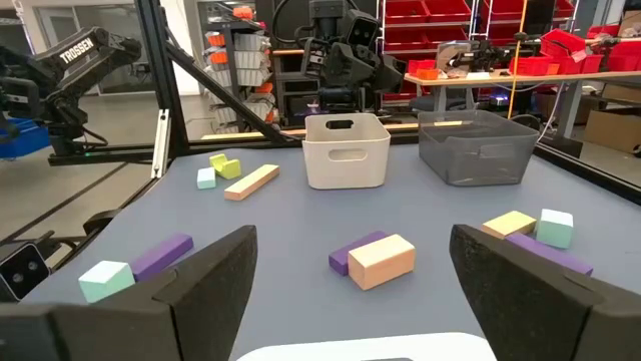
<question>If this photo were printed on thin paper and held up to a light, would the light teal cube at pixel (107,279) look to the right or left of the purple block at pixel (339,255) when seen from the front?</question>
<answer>Left</answer>
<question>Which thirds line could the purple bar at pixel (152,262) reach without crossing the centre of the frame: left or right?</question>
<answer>Left</answer>
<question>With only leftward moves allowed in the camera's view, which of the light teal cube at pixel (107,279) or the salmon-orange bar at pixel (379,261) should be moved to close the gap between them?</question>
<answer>The salmon-orange bar</answer>
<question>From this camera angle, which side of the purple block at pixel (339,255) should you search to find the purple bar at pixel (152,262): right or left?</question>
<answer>Left</answer>
